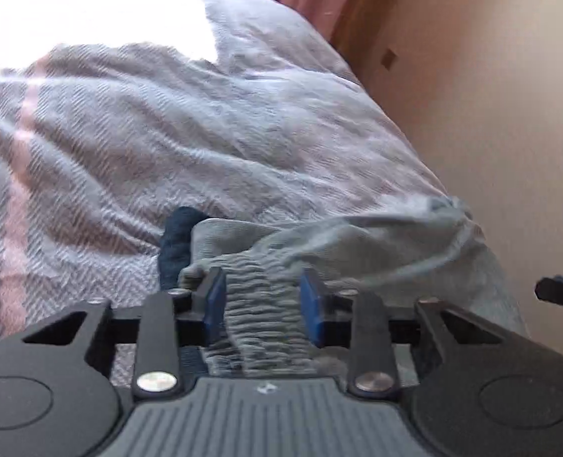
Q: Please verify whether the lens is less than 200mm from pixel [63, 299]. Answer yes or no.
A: No.
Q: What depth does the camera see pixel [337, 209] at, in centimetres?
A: Around 38cm.
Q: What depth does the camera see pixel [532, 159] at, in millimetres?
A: Around 1055mm.
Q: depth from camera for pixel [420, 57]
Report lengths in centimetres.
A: Around 144cm.
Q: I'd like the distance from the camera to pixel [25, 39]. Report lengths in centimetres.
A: Around 40cm.
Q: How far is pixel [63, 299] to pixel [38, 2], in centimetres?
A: Around 58cm.
